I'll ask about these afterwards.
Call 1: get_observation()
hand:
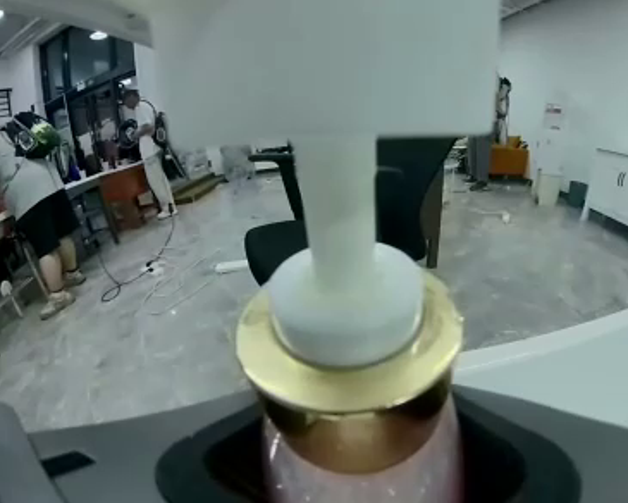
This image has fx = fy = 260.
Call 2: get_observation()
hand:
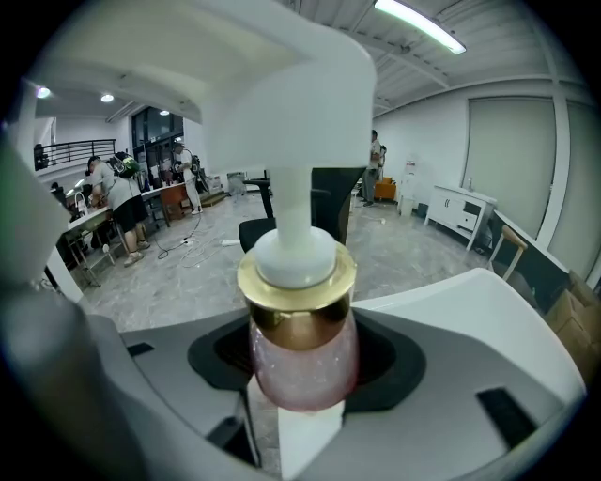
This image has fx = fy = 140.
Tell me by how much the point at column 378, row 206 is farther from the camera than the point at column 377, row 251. 1.65 meters.
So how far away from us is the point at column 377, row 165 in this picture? 2.71 meters.
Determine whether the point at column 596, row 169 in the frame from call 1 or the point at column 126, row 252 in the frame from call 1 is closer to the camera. The point at column 596, row 169 in the frame from call 1.
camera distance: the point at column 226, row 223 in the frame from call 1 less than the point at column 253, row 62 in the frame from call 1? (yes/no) No.
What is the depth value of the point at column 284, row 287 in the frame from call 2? 0.05 meters.
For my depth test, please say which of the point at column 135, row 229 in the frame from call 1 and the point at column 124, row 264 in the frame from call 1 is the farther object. The point at column 135, row 229 in the frame from call 1.
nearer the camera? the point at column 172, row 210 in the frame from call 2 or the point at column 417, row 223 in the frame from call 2 The point at column 417, row 223 in the frame from call 2.
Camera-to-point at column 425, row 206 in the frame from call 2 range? 2.27 meters.
